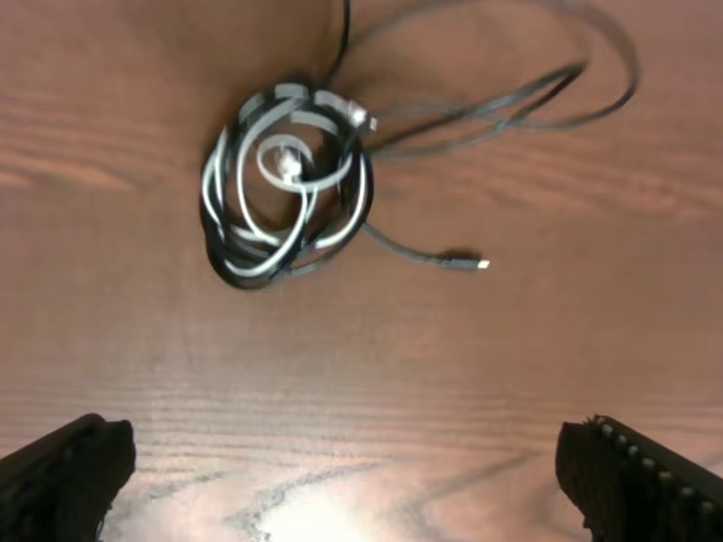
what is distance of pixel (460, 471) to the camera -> Roughly 348mm from the viewpoint.
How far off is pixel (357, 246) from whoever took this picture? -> 338mm or so.
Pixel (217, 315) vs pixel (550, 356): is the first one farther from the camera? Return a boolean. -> false
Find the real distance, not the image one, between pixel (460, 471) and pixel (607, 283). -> Just about 180mm.
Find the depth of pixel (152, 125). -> Approximately 312mm.
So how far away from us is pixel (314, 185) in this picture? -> Pixel (314, 185) sits about 302mm away.
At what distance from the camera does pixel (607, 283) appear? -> About 378mm.
